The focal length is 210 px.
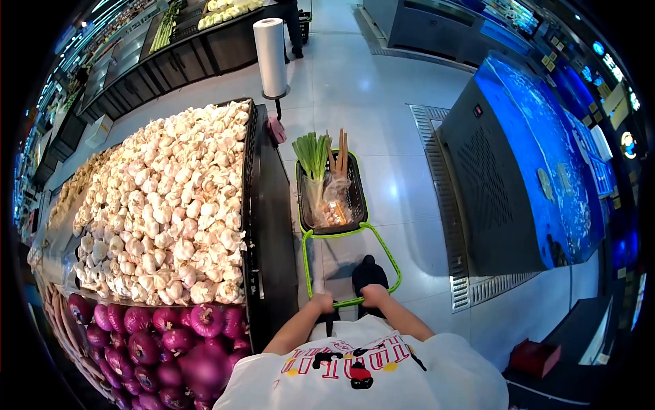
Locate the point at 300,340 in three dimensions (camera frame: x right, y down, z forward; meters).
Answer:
(-0.088, 0.333, 0.440)

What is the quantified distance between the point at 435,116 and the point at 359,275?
1742 millimetres

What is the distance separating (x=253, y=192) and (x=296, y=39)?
220.4cm

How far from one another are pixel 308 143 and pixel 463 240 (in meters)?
1.403

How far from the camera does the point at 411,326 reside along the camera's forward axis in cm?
44.7

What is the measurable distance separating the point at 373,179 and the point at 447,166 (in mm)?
725

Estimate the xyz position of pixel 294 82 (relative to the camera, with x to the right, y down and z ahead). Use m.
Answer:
(-0.458, -1.357, 1.989)

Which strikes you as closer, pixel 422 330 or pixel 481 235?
pixel 422 330

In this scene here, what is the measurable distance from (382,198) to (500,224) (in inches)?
37.05

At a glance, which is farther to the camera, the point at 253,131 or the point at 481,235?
the point at 481,235

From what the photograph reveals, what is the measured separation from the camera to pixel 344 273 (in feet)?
4.552

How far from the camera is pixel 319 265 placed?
1.430 meters

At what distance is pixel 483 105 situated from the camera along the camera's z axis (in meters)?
1.099

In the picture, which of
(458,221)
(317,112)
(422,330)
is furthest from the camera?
(317,112)

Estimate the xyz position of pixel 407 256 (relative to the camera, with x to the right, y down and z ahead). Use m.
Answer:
(0.549, 0.385, 1.509)

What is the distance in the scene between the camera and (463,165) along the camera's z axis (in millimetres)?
1487

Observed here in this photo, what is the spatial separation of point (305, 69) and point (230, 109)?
5.898ft

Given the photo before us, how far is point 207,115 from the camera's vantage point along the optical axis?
2.115 ft

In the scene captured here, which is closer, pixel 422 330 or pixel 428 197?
pixel 422 330

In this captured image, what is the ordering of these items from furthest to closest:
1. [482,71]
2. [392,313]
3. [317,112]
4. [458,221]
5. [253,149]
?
[317,112] > [458,221] > [482,71] > [253,149] > [392,313]

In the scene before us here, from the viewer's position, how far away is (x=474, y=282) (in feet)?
4.526

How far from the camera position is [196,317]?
38.6 cm

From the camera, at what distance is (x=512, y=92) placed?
2.842 ft
